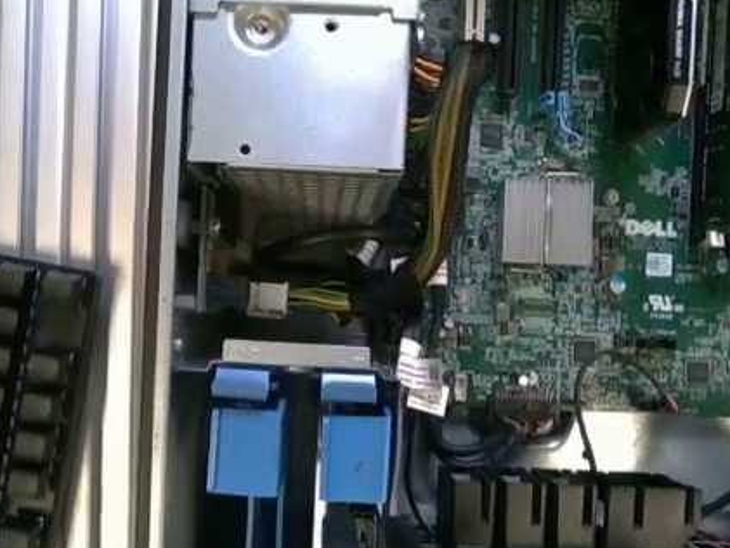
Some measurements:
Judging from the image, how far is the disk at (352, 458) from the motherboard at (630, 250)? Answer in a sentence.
They're about 8.5 inches apart.
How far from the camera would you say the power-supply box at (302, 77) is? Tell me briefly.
Roughly 7.9 inches.
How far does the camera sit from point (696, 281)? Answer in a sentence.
The depth is 14.0 inches.
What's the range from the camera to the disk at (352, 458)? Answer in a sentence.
I'd say 8.0 inches.
